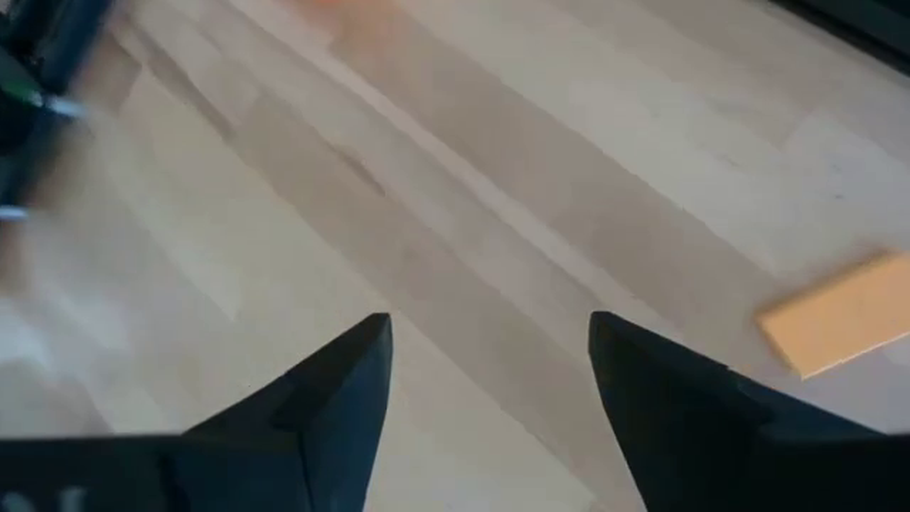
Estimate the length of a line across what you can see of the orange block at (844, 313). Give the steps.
Physical size ≈ 3.3 cm
Edge pixels: (830, 282), (863, 351)
Size in the image = √((863 − 830)² + (351 − 282)²) = 76 px
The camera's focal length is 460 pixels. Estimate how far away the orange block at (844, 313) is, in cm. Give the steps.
Distance = focal length × physical size / size in the image = 460 × 3.3 / 76 = 20.0 cm
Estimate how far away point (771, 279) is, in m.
0.217
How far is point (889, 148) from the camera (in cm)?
20.2
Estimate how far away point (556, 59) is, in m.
0.253
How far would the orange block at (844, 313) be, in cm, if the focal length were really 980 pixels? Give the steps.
Distance = focal length × physical size / size in the image = 980 × 3.3 / 76 = 42.6 cm
